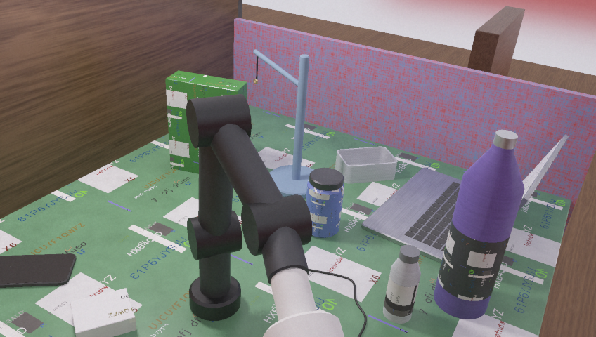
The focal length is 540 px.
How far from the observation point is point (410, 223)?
1079mm

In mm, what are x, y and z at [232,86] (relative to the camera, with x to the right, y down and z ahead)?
(-135, -168, 1111)

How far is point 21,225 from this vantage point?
3.322 ft

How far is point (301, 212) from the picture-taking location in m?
0.625

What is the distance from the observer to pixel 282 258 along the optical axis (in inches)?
23.14

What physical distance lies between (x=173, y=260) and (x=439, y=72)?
28.99 inches

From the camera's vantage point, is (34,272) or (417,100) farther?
(417,100)

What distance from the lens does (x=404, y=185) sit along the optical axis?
3.963 feet

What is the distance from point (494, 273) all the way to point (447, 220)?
10.55 inches

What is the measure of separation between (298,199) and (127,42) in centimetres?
72.0

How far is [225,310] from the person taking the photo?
0.825 m

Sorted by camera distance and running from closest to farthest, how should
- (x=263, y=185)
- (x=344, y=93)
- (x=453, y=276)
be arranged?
(x=263, y=185) → (x=453, y=276) → (x=344, y=93)

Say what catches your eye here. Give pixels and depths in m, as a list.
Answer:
- box (103, 314): 0.794 m
- jar (325, 201): 0.989 m
- bottle (403, 286): 0.817 m

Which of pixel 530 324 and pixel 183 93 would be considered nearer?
pixel 530 324

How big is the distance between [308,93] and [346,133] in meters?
0.150

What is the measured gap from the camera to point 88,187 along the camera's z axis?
1.139 m

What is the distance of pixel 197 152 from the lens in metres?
1.190

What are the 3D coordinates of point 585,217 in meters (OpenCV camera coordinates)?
(1.386, 0.239, 2.609)
